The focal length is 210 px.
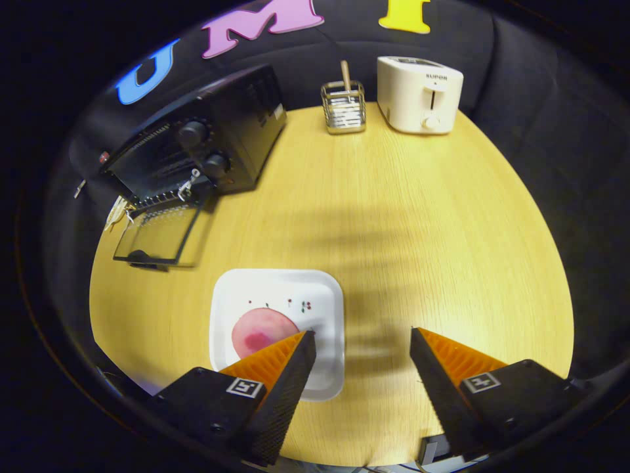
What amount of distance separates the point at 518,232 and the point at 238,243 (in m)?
0.40

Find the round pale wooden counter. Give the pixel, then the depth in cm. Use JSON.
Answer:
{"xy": [436, 236], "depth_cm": 22.8}

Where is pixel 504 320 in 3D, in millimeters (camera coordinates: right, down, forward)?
(207, 113, 148)

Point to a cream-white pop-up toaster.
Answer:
(419, 94)

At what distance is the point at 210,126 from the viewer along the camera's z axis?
7.89 inches

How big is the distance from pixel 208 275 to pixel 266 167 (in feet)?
0.75

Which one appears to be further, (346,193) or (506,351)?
(346,193)

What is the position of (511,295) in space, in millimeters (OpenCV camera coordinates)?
(227, 83, 159)

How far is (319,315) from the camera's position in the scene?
0.21 meters

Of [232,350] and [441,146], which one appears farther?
[441,146]

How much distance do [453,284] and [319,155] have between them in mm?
314

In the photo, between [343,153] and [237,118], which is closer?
[237,118]

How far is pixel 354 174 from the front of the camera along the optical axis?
0.31 metres

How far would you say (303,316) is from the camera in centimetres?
20.9

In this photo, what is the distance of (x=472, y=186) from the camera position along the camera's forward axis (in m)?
0.25

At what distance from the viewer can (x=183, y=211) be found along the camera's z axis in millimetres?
363

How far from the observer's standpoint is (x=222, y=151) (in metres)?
0.24

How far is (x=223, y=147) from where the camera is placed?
238 millimetres

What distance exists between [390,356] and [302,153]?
382 millimetres

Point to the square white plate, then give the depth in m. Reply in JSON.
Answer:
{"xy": [323, 309], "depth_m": 0.209}
